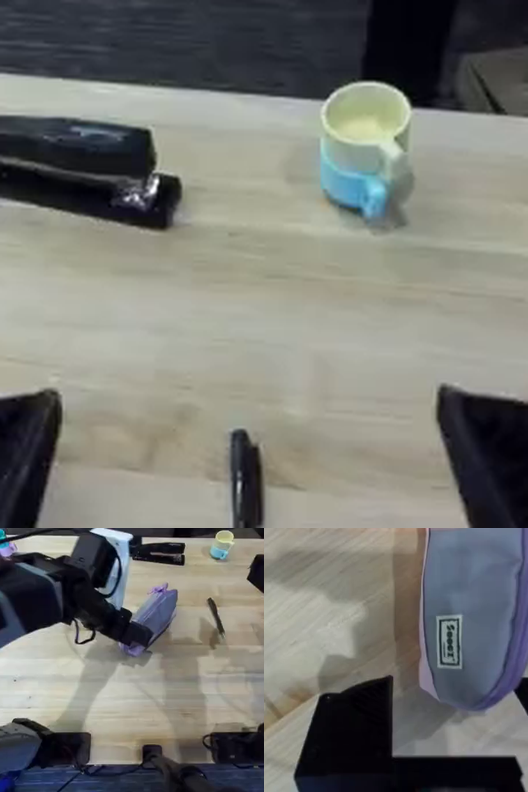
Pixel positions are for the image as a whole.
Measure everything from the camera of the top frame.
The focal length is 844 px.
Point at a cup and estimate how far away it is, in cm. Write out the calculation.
Location: (368, 148)
Endpoints: (361, 215), (367, 81)
Span in pixels = sqrt((367 - 361)^2 + (215 - 81)^2) = 134 px
True span: about 8.5 cm
Depth = focal length * true span / span in pixels = 844 * 8.5 / 134 = 53.5 cm
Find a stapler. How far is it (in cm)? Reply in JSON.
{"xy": [49, 169], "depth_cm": 55.8}
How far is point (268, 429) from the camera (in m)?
0.484
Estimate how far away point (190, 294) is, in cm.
53.6
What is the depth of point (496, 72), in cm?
185.6
